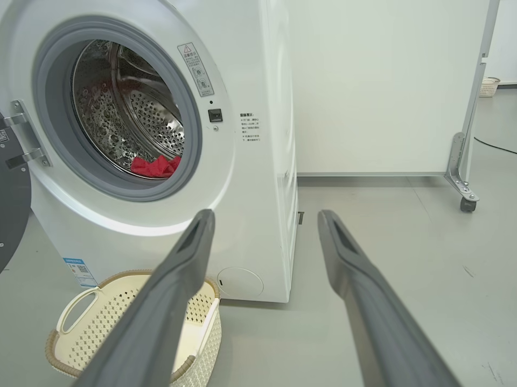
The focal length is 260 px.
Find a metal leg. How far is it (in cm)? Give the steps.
Pixel: (467, 206)
Endpoints: (452, 143), (467, 211)
Size in the image = sqrt((467 - 452)^2 + (211 - 143)^2) = 70 px
True size: about 23.7 cm
Depth = focal length * true size / size in the image = 260 * 23.7 / 70 = 88.0 cm
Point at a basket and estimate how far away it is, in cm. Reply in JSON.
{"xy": [72, 344], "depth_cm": 46.4}
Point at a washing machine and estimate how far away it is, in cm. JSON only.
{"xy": [123, 101], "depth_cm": 79.2}
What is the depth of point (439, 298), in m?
0.596
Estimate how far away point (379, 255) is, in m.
0.734
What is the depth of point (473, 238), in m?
0.747
